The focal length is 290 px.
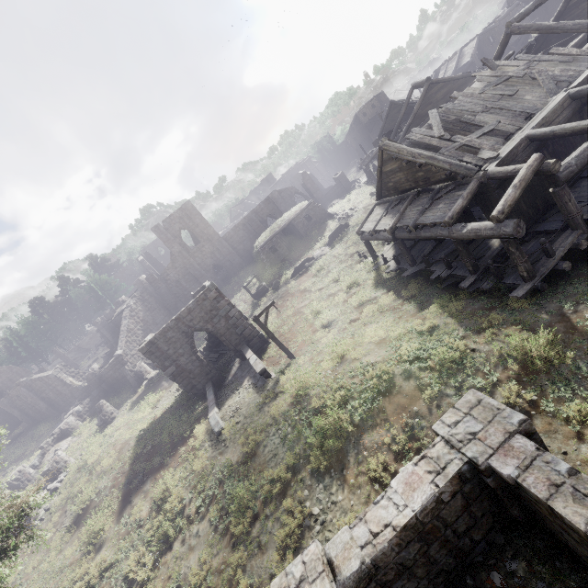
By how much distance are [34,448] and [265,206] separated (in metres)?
36.9

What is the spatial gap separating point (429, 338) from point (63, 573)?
18727 mm

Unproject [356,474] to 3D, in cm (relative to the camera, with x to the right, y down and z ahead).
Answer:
(188, 547, 891)

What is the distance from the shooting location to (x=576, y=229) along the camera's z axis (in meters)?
10.1

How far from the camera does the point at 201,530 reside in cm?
1057

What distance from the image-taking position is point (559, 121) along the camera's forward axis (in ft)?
38.2

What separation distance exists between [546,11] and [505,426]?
59.7 m

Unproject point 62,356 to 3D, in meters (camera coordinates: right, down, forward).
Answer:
(-37.48, 10.21, 47.69)

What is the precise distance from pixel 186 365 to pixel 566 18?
1213 inches

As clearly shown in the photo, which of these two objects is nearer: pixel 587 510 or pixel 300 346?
pixel 587 510

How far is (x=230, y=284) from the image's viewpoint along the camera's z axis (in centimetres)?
3831

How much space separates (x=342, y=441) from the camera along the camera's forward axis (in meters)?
9.87

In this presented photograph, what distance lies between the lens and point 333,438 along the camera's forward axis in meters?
10.1

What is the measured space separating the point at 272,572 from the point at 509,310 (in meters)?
11.0

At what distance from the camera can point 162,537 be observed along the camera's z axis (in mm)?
11234

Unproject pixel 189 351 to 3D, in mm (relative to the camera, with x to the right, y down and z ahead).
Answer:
(-6650, 3662, 18750)

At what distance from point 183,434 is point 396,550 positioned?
12.6 m

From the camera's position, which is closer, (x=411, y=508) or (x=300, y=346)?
(x=411, y=508)

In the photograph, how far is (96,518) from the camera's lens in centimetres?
1396

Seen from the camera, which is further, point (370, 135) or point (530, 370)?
point (370, 135)

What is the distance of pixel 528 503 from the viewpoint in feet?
17.2

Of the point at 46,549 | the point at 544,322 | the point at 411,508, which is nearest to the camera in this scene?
the point at 411,508

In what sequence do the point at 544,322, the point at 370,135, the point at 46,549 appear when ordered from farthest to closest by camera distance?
the point at 370,135 > the point at 46,549 > the point at 544,322
